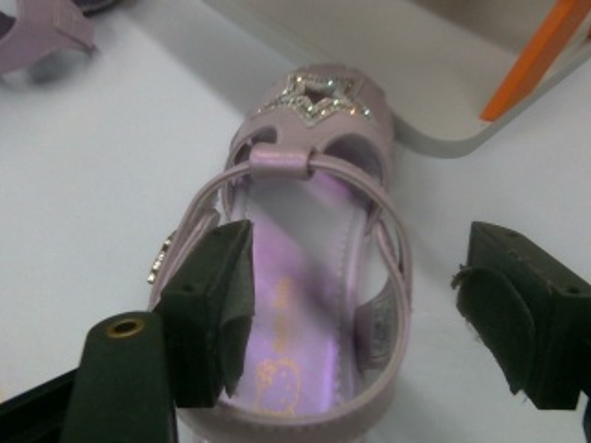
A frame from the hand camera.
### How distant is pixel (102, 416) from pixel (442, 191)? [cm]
approx. 16.9 centimeters

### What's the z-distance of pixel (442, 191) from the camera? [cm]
approx. 18.5 centimeters

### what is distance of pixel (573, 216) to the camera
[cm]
approx. 17.4 centimeters

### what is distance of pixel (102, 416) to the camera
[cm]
approx. 4.9 centimeters

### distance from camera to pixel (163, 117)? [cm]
approx. 22.4 centimeters

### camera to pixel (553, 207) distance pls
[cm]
approx. 17.7 centimeters

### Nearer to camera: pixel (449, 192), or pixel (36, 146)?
pixel (449, 192)

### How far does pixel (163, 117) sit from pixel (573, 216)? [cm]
approx. 21.2 centimeters

